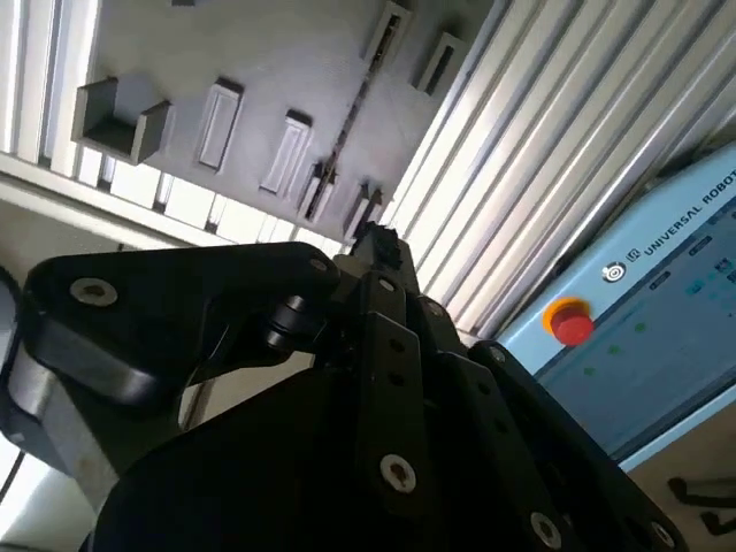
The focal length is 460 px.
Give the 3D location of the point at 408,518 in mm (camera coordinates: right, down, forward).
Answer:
(5, 31, 58)

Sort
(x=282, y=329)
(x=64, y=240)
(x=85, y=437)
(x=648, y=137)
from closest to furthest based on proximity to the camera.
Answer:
1. (x=85, y=437)
2. (x=282, y=329)
3. (x=648, y=137)
4. (x=64, y=240)

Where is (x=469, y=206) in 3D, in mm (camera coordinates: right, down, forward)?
(78, -52, 342)

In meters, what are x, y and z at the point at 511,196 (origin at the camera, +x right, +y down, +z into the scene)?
(0.108, -0.059, 0.341)

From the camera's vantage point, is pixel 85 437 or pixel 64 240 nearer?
pixel 85 437

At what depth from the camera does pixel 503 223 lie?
0.35 meters

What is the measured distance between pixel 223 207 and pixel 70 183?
10.8 cm

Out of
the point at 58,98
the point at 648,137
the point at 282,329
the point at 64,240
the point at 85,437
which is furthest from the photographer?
the point at 64,240

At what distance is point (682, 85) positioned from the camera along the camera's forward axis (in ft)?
0.99

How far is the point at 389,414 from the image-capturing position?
7.3 centimetres

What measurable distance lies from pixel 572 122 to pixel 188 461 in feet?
1.08

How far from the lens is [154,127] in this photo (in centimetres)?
27.9

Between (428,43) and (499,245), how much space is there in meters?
0.16

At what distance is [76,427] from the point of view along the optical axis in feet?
0.21

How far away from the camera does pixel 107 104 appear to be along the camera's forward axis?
0.28m

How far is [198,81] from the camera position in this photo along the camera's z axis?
0.28 meters

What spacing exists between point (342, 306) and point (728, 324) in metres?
0.40

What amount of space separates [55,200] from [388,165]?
245mm

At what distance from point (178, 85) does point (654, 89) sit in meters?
0.31

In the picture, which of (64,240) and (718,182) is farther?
(64,240)

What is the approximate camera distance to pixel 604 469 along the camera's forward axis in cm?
8.8

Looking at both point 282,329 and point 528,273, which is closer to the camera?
point 282,329

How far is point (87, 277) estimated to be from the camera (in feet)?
0.25
